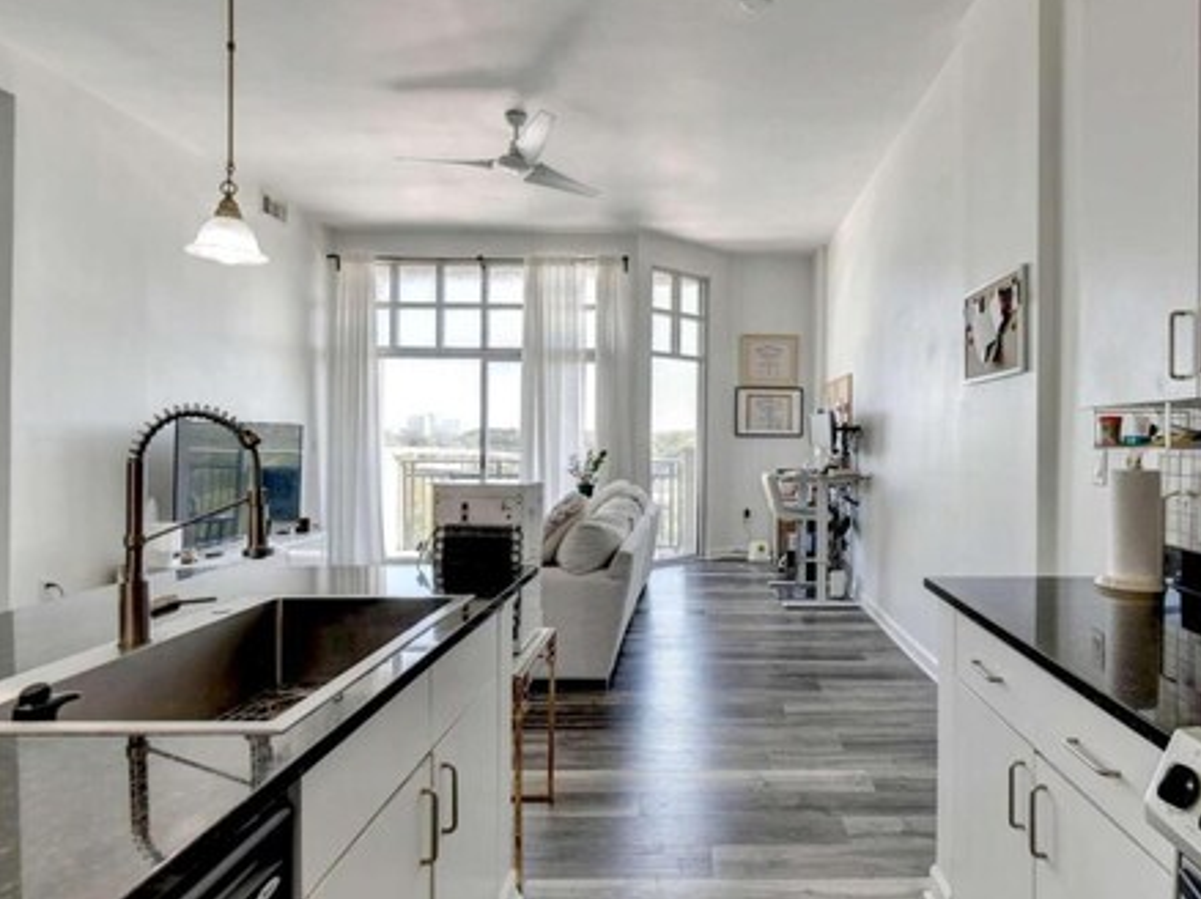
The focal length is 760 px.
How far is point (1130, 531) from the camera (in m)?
1.835
